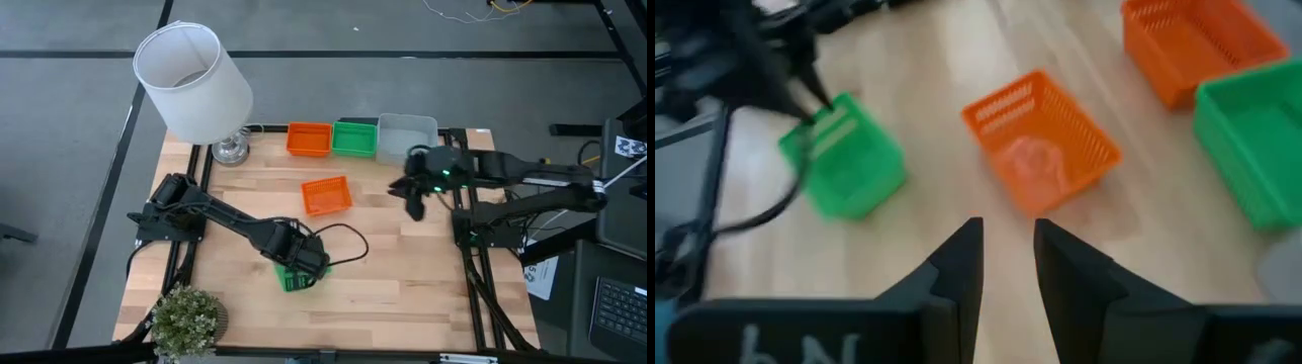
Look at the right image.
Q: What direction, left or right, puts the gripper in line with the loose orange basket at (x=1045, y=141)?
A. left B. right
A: B
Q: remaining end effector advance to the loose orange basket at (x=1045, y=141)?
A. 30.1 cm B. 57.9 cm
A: A
